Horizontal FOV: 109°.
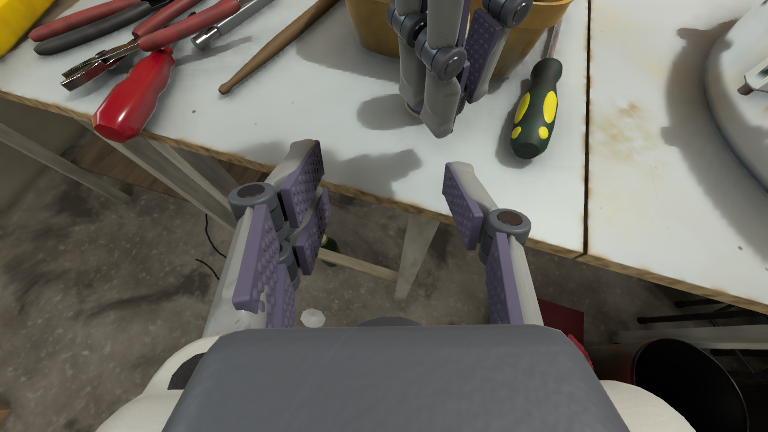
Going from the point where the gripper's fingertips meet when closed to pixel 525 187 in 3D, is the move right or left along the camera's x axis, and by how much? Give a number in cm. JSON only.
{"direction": "right", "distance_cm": 11.1}

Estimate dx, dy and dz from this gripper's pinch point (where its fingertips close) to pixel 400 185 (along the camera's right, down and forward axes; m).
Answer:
(0.013, -0.014, 0.086)

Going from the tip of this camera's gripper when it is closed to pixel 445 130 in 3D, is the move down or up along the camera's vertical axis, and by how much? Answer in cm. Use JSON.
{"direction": "up", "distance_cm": 3.9}

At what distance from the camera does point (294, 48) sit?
29.0 cm

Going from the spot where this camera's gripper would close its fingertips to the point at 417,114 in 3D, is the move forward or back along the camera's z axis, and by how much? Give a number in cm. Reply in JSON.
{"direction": "forward", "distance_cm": 10.9}

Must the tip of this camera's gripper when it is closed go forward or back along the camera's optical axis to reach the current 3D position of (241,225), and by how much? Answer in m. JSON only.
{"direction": "back", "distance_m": 0.055}

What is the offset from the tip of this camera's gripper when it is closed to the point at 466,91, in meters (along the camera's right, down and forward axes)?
(0.049, -0.065, 0.033)

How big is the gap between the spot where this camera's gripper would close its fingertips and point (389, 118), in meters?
0.140

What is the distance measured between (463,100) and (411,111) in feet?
0.279

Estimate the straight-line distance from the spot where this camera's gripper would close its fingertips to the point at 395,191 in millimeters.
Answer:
85

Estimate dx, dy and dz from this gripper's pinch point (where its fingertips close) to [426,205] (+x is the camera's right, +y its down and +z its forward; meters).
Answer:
(0.032, 0.002, 0.079)

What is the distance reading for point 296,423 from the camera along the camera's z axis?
0.057 feet

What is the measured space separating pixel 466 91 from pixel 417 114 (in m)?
0.080

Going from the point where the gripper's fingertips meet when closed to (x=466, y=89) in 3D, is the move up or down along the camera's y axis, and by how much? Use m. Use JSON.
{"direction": "up", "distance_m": 0.066}

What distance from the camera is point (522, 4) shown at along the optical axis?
127mm

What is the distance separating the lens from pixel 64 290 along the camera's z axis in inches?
36.86

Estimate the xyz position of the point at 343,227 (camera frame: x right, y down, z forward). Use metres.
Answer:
(-0.151, 0.043, 1.026)

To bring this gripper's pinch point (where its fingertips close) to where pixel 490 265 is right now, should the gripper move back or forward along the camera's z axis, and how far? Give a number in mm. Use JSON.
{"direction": "back", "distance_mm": 38}

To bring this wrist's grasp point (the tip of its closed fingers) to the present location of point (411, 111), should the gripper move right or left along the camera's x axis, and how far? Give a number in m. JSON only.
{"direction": "right", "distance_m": 0.024}
